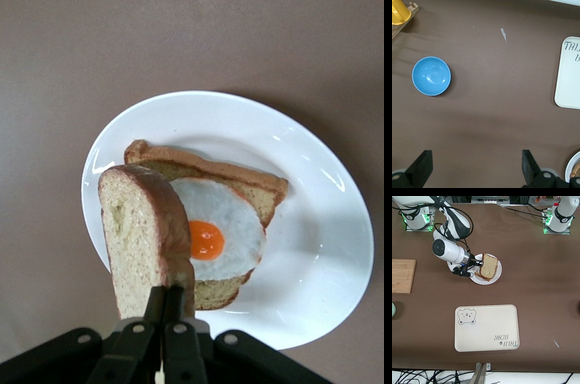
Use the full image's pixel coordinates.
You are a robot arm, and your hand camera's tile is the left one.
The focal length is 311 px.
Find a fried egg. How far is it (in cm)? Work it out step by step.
Pixel: (211, 233)
Edges: (210, 180), (235, 276)
Size in pixels = √((235 - 210)² + (276 - 180)²) = 99 px
Actual size ≈ 6.6 cm
Depth = focal length × actual size / size in pixels = 311 × 6.6 / 99 = 20.7 cm
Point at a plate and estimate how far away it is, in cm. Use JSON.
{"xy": [324, 265], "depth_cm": 21.3}
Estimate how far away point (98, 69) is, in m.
0.243
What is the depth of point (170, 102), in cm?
19.4
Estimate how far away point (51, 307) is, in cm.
43.3
